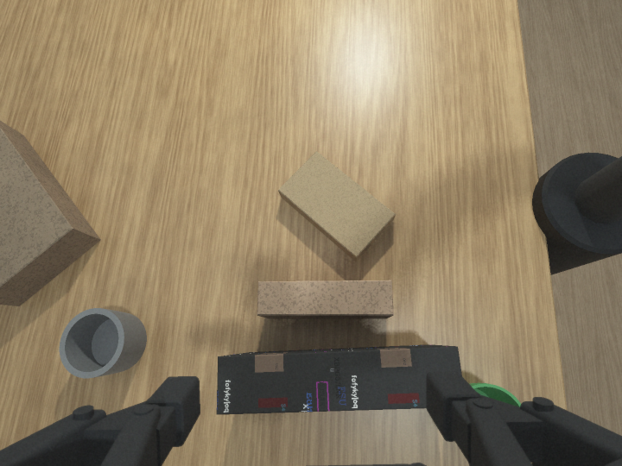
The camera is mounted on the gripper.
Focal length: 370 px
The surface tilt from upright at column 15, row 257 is 90 deg.
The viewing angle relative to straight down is 17 deg.
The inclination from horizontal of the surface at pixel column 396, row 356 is 0 deg.
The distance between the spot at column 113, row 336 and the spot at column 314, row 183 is 22.2cm.
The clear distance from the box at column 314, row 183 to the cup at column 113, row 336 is 16.7cm.
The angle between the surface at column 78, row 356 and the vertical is 1 deg.
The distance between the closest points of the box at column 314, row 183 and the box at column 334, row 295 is 2.4cm.
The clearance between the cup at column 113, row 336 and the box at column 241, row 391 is 9.1cm.
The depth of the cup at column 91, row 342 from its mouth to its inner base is 3.1cm.
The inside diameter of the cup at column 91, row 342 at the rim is 4.4cm.
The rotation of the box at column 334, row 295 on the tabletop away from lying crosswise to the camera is 0 deg.
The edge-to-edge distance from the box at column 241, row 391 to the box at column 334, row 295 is 2.2cm.
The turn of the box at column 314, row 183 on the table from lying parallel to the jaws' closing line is 44 deg.
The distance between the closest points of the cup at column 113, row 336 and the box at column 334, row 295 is 11.0cm.
